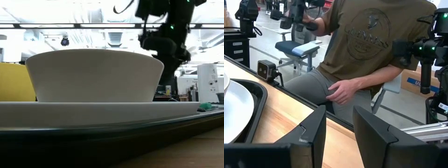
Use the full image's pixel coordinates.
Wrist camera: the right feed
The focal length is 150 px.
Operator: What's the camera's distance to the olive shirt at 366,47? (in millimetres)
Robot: 597
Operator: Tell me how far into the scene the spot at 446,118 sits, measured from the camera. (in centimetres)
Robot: 41.7
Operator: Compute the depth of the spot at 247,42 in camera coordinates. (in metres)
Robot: 0.757
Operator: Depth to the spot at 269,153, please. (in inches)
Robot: 1.3
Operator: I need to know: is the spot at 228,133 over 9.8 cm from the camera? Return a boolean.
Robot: true
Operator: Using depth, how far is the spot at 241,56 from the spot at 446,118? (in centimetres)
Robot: 87.7
